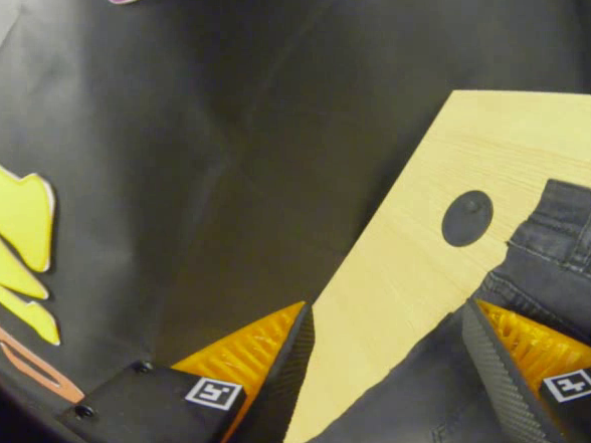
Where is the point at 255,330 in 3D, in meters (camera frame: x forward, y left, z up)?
(0.127, 0.019, -0.051)

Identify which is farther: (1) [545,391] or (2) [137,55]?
(2) [137,55]

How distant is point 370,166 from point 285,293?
205 millimetres

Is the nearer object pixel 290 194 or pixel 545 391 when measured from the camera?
pixel 545 391

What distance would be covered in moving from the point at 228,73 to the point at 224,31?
50 millimetres

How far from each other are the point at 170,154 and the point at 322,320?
0.929 feet

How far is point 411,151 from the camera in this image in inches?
14.15

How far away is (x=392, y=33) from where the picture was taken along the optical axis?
292mm

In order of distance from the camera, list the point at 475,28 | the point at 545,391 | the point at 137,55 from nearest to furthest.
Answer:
the point at 545,391 < the point at 137,55 < the point at 475,28

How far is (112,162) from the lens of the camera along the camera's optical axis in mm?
282

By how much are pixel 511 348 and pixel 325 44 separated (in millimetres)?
334

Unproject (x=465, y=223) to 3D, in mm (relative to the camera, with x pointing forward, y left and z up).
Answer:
(244, -141, -5)

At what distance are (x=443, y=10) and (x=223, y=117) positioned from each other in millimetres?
294

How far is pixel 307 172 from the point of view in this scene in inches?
13.37

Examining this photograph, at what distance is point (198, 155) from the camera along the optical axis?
11.89 inches

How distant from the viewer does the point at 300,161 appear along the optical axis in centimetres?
33.3

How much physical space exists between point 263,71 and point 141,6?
160mm

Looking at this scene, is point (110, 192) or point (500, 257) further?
point (110, 192)

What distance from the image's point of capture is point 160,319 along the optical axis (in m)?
0.37

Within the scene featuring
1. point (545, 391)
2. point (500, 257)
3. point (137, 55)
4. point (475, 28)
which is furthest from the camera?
point (475, 28)

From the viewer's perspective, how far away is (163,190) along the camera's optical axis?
1.001ft

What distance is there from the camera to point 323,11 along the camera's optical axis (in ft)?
0.90

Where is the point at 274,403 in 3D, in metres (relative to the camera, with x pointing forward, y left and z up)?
(0.089, 0.011, -0.066)
